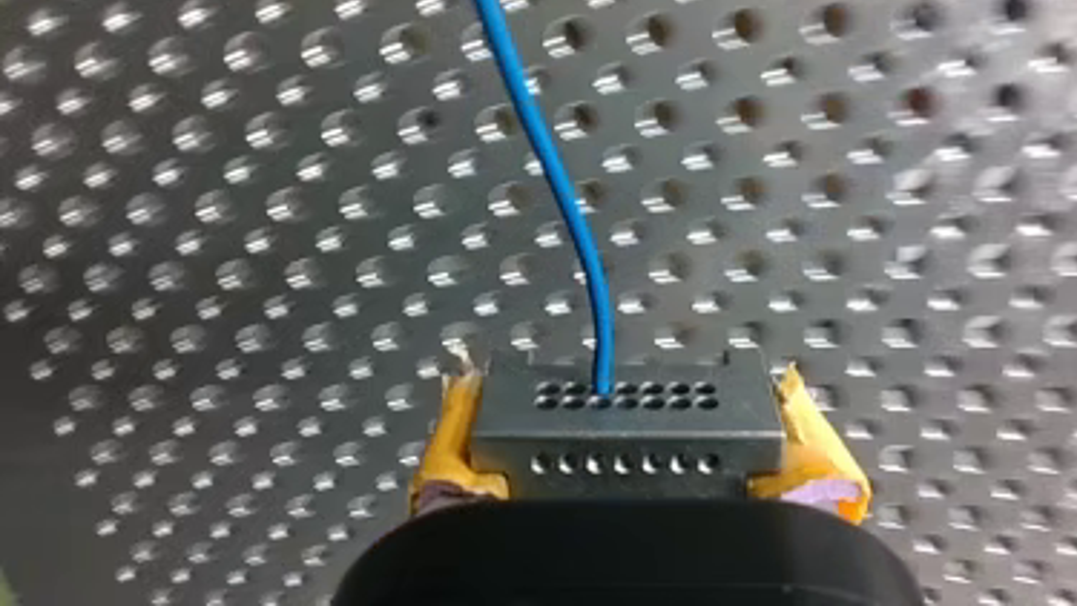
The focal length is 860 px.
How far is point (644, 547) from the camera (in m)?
0.079
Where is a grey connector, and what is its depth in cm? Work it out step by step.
Pixel: (633, 446)
Endpoints: (475, 426), (779, 422)
Apparent span = √((779 − 475)² + (426 − 422)²) = 304 px
Physical span ≈ 4.1 cm
Distance from the camera = focal length × physical span ÷ apparent span = 860 × 4.1 ÷ 304 = 11.6 cm
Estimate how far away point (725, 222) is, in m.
0.221
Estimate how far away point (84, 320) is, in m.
0.252
